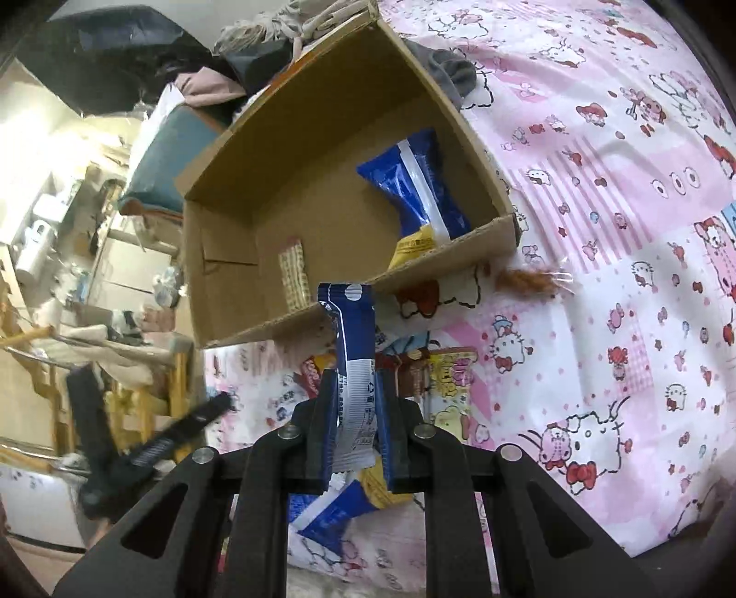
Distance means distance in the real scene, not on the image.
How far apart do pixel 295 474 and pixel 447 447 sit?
41 millimetres

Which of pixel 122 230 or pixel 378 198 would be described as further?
pixel 122 230

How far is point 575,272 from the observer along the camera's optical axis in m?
0.146

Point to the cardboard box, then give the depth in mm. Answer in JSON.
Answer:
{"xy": [295, 115], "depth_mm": 214}

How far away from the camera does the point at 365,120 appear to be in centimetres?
24.2

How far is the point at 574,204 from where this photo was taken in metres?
0.150

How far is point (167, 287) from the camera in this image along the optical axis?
6.529 feet

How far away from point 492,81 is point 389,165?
165mm

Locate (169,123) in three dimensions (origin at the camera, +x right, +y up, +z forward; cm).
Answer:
(-54.3, 53.0, 55.9)

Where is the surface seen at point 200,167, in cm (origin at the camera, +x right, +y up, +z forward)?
(-21.0, 18.8, 30.7)

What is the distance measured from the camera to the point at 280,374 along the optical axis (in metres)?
0.302

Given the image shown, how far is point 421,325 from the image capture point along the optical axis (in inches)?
8.56

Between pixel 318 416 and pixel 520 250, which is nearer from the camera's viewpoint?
pixel 318 416

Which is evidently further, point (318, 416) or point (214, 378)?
point (214, 378)

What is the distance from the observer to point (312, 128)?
9.34 inches

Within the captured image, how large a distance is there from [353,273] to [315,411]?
185 mm

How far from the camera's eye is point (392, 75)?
185 millimetres

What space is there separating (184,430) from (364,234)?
0.223 m
